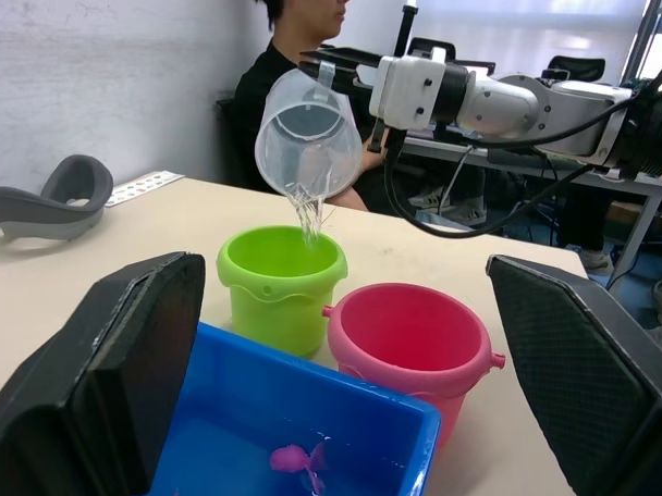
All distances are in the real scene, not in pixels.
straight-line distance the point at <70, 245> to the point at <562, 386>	685 mm.
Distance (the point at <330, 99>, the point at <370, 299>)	186 mm.
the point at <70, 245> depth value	613 mm.
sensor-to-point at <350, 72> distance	383 mm.
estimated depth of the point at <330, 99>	389 mm.
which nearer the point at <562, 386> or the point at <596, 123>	The point at <562, 386>.
